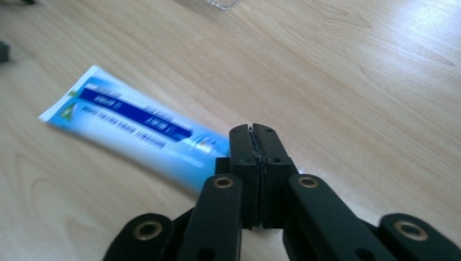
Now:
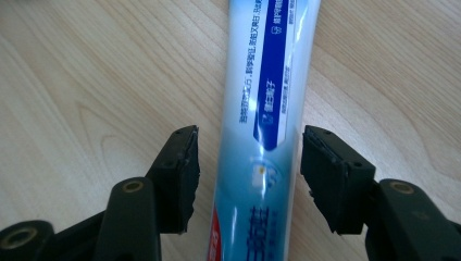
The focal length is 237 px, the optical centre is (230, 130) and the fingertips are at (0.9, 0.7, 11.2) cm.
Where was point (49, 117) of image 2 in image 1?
out of view
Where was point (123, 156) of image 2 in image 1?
[52, 197]
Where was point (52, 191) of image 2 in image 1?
out of view
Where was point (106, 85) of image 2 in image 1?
[46, 137]
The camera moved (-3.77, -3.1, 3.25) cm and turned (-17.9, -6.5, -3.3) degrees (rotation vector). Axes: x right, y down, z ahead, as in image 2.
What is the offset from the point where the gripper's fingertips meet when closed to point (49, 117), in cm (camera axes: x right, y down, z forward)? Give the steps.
Same point in image 1: out of view, so can't triangulate
Estimated depth: about 15.9 cm
Right of the camera = (x - centre x) * depth / focal length = (49 - 230) * 15.9 / 237 = -12.1 cm
Down from the camera = (y - centre y) * depth / focal length = (117 - 130) * 15.9 / 237 = -0.9 cm
Offset = (right, down, depth) - fingertips = (-12.1, -0.9, 15.9) - (0.9, 0.7, 11.2) = (-13.0, -1.6, 4.7) cm
If I closed now, would that point be between the fingertips? no
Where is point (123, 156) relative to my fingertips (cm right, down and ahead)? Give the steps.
Same point in image 1: (52, 197)
Lens distortion: small
Without the rotation = (52, 197) rotated by (17.9, 6.5, 3.3) degrees = (94, 111)
Shift in y = 111 - 156 = -45 px
Pixels from centre = 111 - 130 = -19 px
Depth = (focal length * move down - pixels from centre * move ahead) / shift = (237 * (-3.1) - (-19) * 3.25) / (-45) = (-734.7 - (-61.75)) / (-45) = -672.95 / (-45) = 15.0 cm
Right of the camera = (x - centre x) * depth / focal length = (123 - 230) * 15.0 / 237 = -6.8 cm
Down from the camera = (y - centre y) * depth / focal length = (156 - 130) * 15.0 / 237 = 1.6 cm
Offset = (right, down, depth) - fingertips = (-6.8, 1.6, 15.0) - (0.9, 0.7, 11.2) = (-7.7, 0.9, 3.8) cm
If I closed now, would that point be between the fingertips? no
